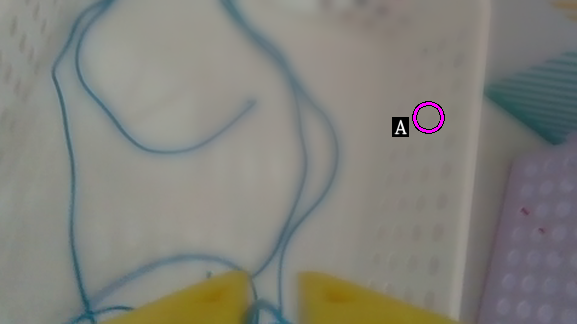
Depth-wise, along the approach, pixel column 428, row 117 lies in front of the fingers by 0.159 metres.
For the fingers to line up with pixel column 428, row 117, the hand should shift 0.084 metres to the right.
